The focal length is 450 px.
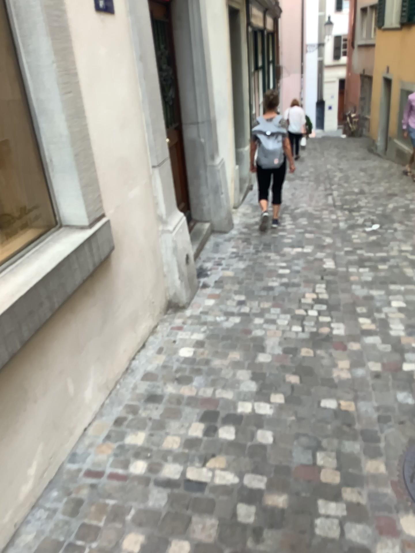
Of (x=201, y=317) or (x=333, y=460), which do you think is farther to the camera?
(x=201, y=317)

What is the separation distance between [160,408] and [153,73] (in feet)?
7.38

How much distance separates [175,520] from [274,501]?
393 mm

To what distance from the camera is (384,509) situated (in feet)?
5.70

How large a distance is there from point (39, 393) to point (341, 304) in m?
2.34

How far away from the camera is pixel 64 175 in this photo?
2141mm

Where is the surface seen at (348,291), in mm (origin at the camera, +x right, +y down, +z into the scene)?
(1134, 170, 3619)

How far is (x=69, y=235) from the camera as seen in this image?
213cm

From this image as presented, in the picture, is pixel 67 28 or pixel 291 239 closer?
pixel 67 28

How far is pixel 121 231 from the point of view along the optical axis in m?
2.61

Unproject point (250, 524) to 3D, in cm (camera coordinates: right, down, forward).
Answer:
(16, 95, 168)

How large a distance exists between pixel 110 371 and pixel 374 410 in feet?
4.67

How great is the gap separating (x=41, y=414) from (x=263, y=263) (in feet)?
9.28

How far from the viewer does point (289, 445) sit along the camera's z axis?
2.06 metres

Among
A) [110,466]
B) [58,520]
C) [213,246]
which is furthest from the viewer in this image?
[213,246]

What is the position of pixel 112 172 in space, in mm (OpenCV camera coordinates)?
(-521, -541, 2498)

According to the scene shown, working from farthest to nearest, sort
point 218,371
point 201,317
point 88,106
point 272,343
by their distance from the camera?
point 201,317 → point 272,343 → point 218,371 → point 88,106

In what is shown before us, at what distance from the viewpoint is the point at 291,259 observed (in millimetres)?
4375

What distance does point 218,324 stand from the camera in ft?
10.5

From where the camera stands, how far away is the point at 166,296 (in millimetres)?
3461

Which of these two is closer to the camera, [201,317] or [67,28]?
[67,28]

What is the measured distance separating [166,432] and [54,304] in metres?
0.82

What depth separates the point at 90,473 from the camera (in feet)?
6.33
